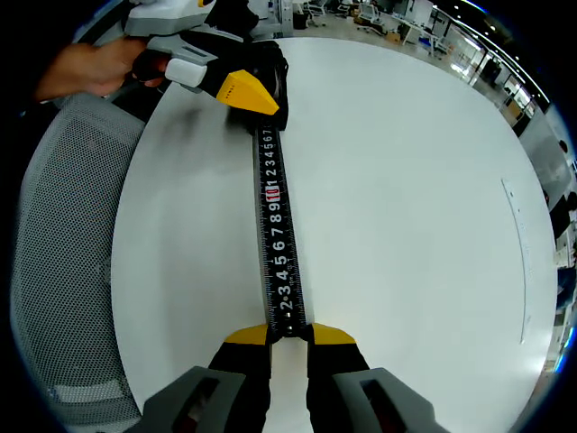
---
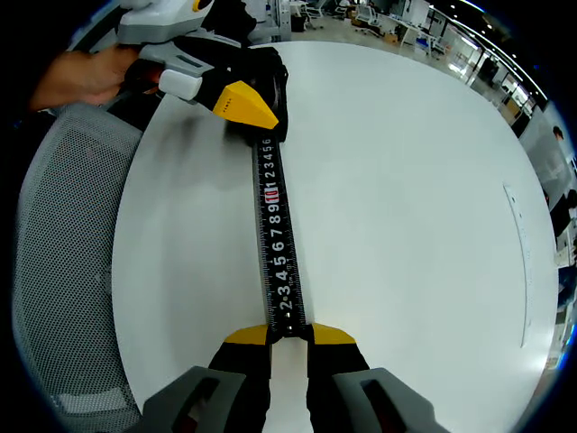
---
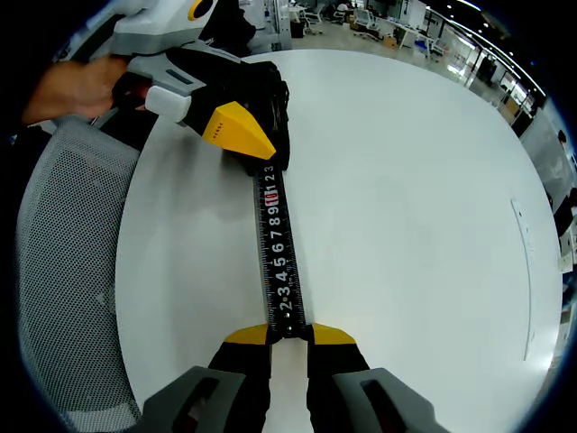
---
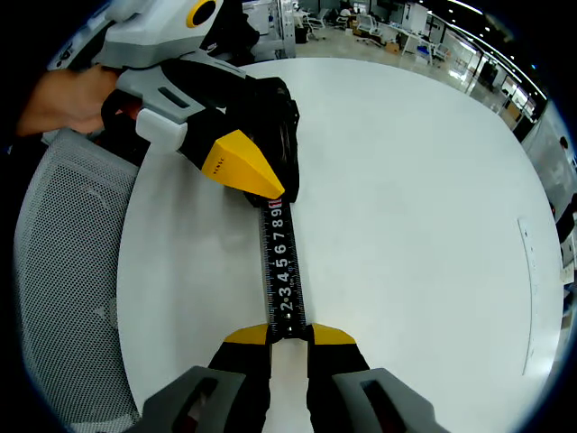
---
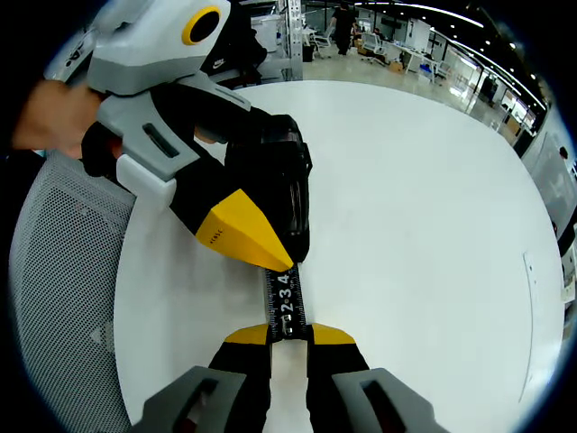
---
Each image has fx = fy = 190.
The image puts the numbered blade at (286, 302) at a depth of 0.11 metres.
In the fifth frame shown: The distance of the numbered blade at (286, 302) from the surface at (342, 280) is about 0.05 metres.
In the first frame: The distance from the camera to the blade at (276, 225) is 0.12 metres.
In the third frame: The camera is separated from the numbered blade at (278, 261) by 0.12 metres.
